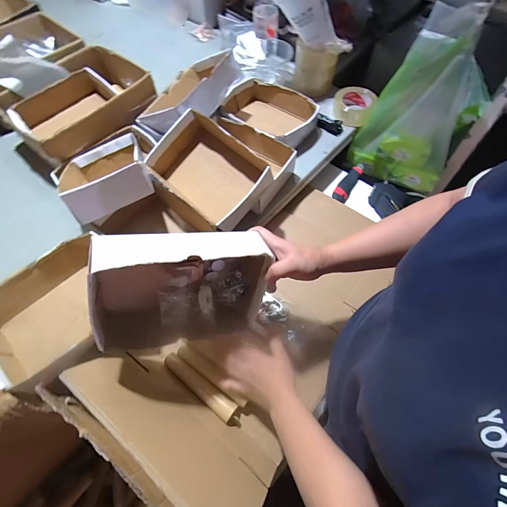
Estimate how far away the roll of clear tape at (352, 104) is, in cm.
80.7
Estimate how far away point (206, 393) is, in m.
0.525
